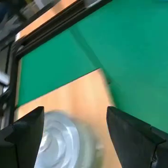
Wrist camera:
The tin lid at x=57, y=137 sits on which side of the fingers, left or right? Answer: left
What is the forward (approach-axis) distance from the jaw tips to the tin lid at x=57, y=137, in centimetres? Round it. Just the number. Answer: 4
